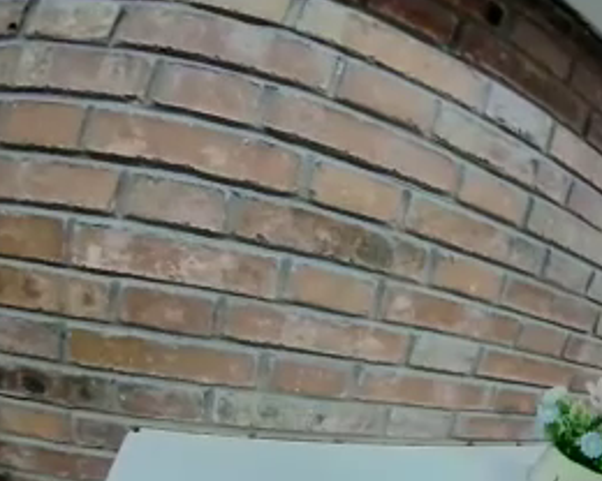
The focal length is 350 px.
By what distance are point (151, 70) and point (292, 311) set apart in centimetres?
31.1

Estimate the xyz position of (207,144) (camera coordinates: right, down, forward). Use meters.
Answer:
(-0.101, -0.104, 0.404)

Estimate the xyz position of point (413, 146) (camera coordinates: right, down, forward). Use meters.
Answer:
(0.130, -0.119, 0.424)

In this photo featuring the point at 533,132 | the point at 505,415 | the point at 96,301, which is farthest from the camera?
the point at 505,415

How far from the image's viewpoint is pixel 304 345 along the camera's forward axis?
16.93 inches

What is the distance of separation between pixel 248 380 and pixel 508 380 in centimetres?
41.0

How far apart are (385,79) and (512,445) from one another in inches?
24.97

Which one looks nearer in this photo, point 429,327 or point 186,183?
point 186,183

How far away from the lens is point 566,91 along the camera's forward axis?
0.434 metres

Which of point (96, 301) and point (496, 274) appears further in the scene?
point (496, 274)

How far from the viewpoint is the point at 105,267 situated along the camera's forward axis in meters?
0.402

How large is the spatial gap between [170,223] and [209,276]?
2.84 inches

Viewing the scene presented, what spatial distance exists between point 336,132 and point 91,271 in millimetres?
313

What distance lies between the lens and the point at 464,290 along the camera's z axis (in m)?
0.446

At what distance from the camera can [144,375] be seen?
413 millimetres

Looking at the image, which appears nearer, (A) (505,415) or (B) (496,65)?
(B) (496,65)

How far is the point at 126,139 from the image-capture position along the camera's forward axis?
1.299ft

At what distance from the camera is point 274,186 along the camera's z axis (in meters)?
0.414

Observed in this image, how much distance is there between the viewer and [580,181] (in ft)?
1.476

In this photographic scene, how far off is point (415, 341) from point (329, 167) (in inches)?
9.84

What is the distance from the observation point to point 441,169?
42.9 centimetres

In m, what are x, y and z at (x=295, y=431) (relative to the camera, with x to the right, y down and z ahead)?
(-0.019, 0.255, 0.436)

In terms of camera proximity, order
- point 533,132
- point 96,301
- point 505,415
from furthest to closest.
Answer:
point 505,415 > point 533,132 > point 96,301
